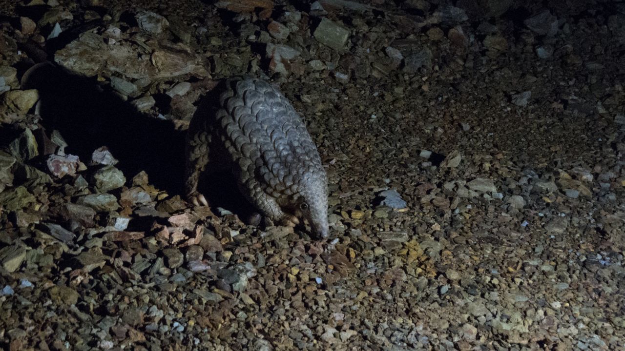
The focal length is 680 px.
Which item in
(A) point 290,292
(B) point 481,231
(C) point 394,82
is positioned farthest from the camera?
(C) point 394,82

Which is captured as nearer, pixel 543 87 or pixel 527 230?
pixel 527 230

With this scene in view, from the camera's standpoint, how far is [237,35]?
18.7 ft

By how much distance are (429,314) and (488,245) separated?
78 cm

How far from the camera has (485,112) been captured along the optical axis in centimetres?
544

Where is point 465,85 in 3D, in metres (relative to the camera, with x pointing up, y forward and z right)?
(0.76, 5.72, 1.29)

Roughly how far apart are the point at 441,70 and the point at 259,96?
256cm

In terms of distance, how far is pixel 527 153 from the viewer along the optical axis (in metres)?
5.01

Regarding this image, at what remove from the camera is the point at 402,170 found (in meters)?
4.69

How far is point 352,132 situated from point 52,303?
2595 millimetres

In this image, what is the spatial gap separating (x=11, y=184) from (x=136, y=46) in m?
1.68

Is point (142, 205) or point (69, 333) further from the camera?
point (142, 205)

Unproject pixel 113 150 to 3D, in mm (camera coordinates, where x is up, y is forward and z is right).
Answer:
(160, 4391, -1294)

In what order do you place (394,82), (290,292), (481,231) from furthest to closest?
(394,82), (481,231), (290,292)

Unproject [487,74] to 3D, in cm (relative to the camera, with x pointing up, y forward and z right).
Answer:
(88, 587, 152)

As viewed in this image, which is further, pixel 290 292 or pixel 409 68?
pixel 409 68

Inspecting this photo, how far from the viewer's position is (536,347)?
3408 mm

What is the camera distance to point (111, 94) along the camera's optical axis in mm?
4863

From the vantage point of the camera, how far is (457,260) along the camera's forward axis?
396 centimetres

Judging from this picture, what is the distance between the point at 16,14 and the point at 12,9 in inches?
3.4

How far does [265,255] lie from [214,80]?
1952 millimetres

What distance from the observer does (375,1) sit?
636cm

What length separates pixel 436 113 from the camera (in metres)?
5.37
